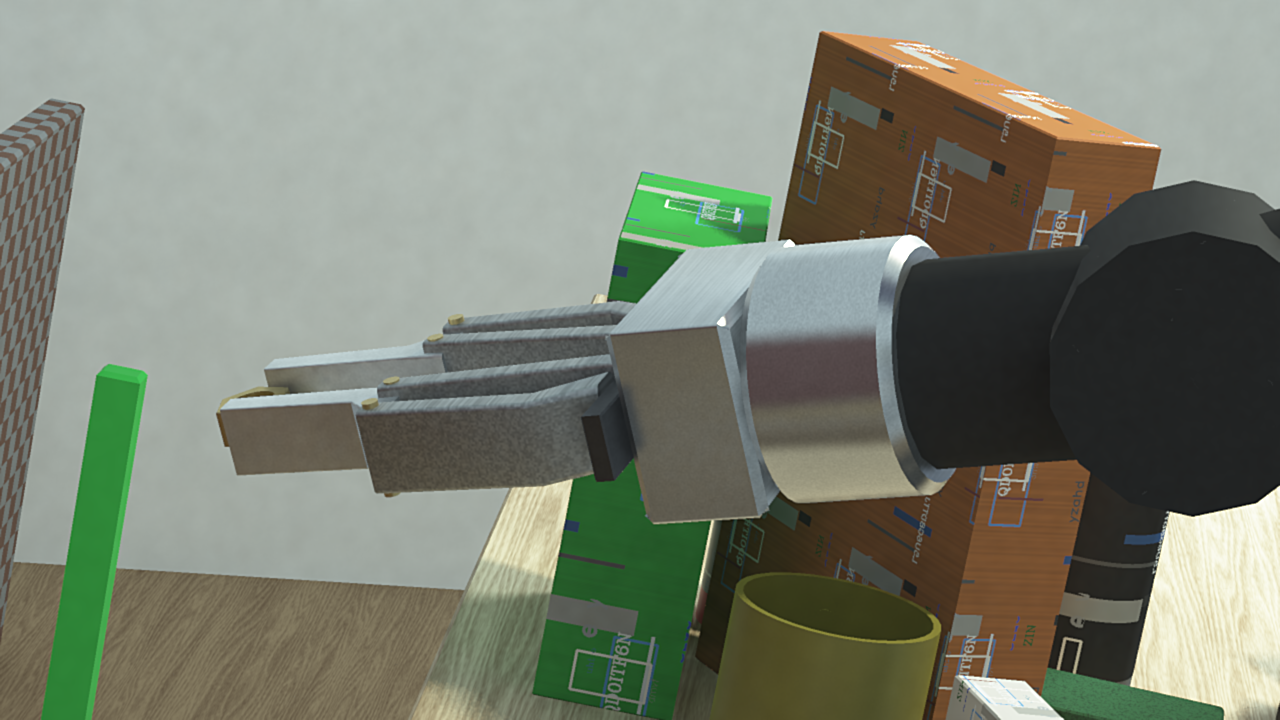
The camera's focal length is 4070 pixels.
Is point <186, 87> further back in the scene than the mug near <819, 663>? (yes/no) Yes
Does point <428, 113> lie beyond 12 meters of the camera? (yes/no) No
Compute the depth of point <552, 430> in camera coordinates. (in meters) 1.06 meters
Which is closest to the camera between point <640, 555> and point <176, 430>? Point <640, 555>
